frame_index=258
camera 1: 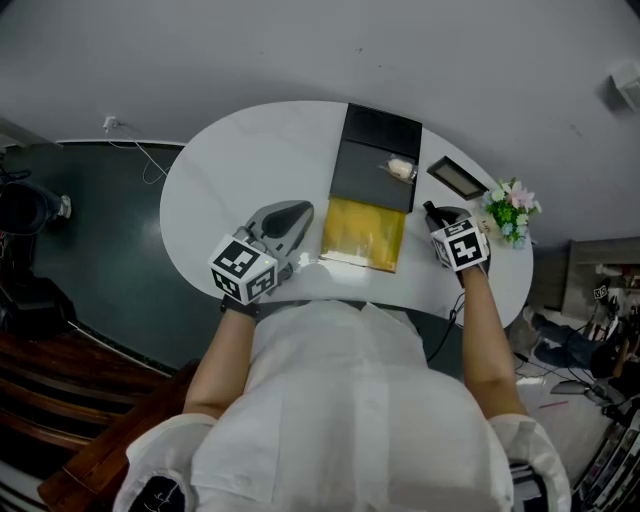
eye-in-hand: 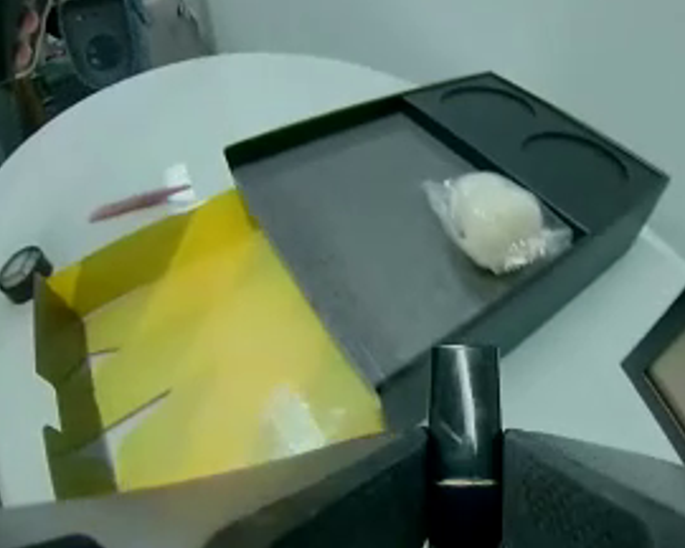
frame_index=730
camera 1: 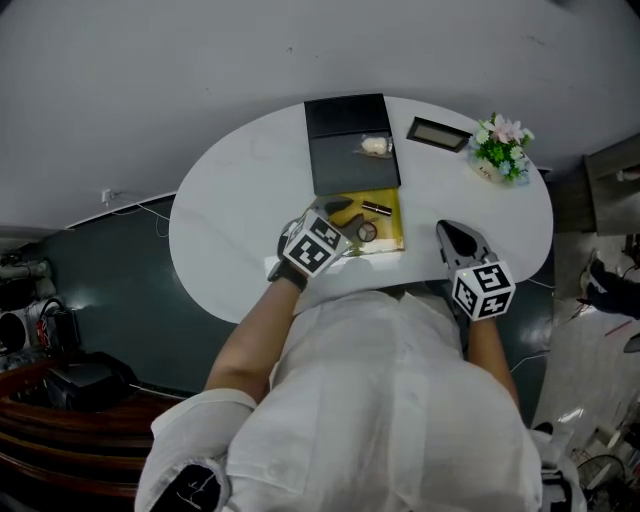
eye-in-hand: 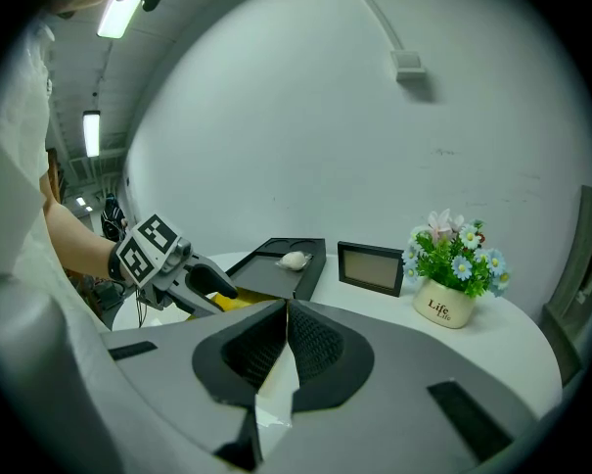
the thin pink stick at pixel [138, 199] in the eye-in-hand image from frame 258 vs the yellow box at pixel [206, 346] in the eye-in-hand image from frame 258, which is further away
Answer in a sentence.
Of the thin pink stick at pixel [138, 199] in the eye-in-hand image from frame 258 and the yellow box at pixel [206, 346] in the eye-in-hand image from frame 258, the more remote from the camera is the thin pink stick.
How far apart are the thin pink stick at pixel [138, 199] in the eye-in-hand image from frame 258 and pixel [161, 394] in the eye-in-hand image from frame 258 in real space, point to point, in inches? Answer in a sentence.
Pixel [161, 394] in the eye-in-hand image from frame 258 lies at a distance from the thin pink stick at pixel [138, 199] in the eye-in-hand image from frame 258 of about 8.3 inches.
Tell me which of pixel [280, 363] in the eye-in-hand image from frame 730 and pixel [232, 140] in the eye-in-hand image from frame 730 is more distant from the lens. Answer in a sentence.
Of pixel [280, 363] in the eye-in-hand image from frame 730 and pixel [232, 140] in the eye-in-hand image from frame 730, the more remote from the camera is pixel [232, 140] in the eye-in-hand image from frame 730.
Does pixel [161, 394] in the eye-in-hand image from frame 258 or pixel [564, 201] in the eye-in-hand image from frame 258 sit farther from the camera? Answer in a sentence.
From the camera's viewpoint, the farther of pixel [161, 394] in the eye-in-hand image from frame 258 and pixel [564, 201] in the eye-in-hand image from frame 258 is pixel [161, 394] in the eye-in-hand image from frame 258.
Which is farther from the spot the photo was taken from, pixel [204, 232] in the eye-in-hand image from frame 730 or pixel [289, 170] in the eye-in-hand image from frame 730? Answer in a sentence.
Between pixel [204, 232] in the eye-in-hand image from frame 730 and pixel [289, 170] in the eye-in-hand image from frame 730, the greater distance from the camera belongs to pixel [204, 232] in the eye-in-hand image from frame 730.
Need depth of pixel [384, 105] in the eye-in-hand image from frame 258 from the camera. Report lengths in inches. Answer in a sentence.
The depth at pixel [384, 105] in the eye-in-hand image from frame 258 is 11.8 inches.
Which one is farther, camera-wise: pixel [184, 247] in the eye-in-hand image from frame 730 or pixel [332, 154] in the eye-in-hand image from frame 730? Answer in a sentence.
Comparing how far pixel [184, 247] in the eye-in-hand image from frame 730 and pixel [332, 154] in the eye-in-hand image from frame 730 are from the camera, the farther is pixel [332, 154] in the eye-in-hand image from frame 730.
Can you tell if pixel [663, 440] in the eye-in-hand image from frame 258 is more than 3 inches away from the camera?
yes
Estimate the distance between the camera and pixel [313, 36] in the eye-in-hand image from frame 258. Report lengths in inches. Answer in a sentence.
Relative to the camera, pixel [313, 36] in the eye-in-hand image from frame 258 sits at a depth of 34.6 inches.
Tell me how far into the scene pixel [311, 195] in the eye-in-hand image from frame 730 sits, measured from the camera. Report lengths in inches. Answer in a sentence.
The depth at pixel [311, 195] in the eye-in-hand image from frame 730 is 19.7 inches.
